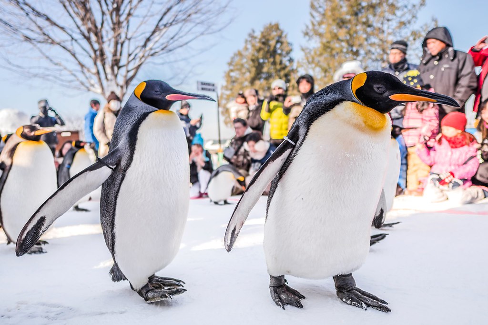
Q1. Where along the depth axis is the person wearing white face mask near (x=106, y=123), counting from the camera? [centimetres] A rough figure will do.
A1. 483

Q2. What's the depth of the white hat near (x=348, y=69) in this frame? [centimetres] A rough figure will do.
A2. 395

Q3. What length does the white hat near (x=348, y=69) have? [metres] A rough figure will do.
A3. 0.28

